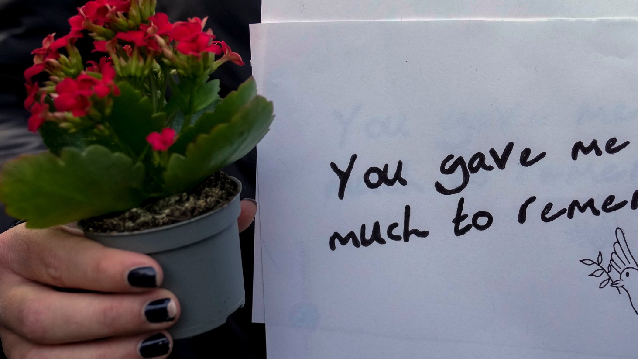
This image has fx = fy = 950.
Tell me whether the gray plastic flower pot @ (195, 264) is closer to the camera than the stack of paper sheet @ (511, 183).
Yep
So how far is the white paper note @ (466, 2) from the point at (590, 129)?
0.076 m
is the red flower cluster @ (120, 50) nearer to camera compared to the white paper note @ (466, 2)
Yep
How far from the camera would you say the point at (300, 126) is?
0.412 m
